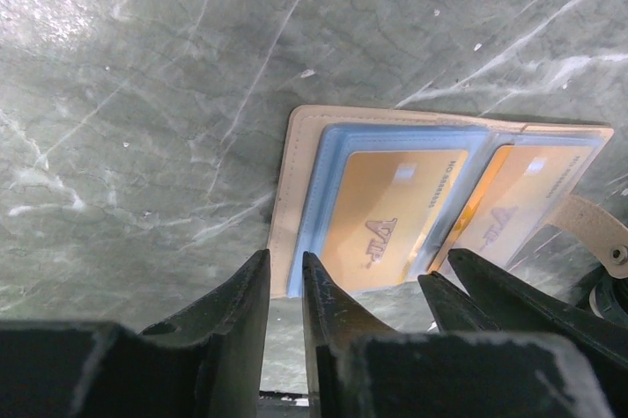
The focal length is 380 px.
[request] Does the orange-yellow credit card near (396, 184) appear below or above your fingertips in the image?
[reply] Above.
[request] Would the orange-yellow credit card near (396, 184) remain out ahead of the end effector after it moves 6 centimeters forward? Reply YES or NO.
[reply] NO.
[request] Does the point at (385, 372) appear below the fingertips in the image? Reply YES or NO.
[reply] YES.
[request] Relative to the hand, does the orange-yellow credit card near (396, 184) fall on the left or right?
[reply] right
